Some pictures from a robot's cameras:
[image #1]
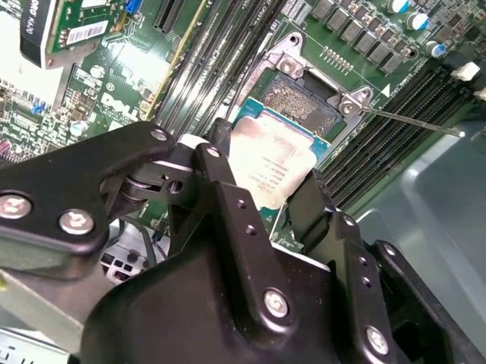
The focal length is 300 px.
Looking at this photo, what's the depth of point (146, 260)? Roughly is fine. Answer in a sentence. Measured from the camera, point (146, 260) is 0.31 m away.
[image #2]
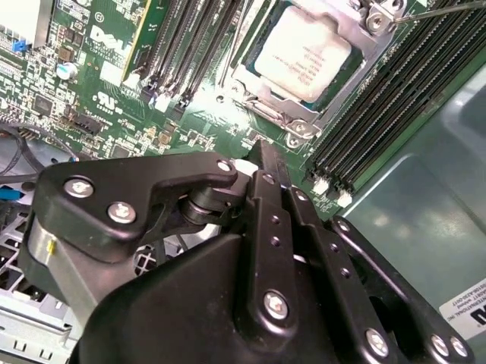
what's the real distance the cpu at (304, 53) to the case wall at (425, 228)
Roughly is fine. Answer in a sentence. The segment joining the cpu at (304, 53) and the case wall at (425, 228) has a length of 0.12 m.
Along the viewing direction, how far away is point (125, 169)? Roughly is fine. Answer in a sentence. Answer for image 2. Point (125, 169) appears at a camera distance of 0.09 m.
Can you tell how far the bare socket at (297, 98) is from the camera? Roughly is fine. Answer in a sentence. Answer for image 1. In camera coordinates, the bare socket at (297, 98) has a depth of 0.19 m.
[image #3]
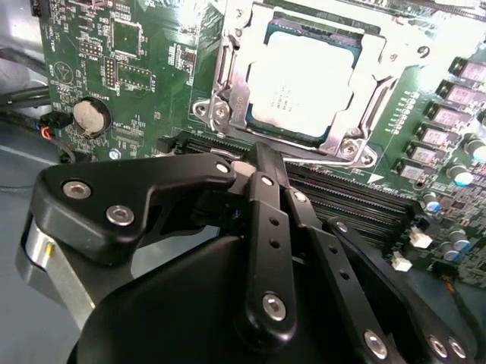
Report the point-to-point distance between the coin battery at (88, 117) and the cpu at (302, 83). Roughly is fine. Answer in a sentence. The distance separating the coin battery at (88, 117) and the cpu at (302, 83) is roughly 0.13 m.
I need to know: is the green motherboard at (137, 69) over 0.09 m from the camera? Yes
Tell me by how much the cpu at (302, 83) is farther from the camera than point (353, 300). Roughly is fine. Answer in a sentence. The depth offset of the cpu at (302, 83) relative to point (353, 300) is 0.06 m.
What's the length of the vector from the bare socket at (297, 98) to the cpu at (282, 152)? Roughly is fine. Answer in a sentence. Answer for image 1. In the real scene, the bare socket at (297, 98) and the cpu at (282, 152) are separated by 0.06 m, point to point.
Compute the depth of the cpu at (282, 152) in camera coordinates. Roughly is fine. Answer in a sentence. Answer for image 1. The cpu at (282, 152) sits 0.15 m from the camera.
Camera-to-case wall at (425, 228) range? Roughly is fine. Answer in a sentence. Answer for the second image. The case wall at (425, 228) has a depth from the camera of 0.16 m.
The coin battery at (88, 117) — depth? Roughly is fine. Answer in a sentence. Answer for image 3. The camera sees the coin battery at (88, 117) at a depth of 0.18 m.
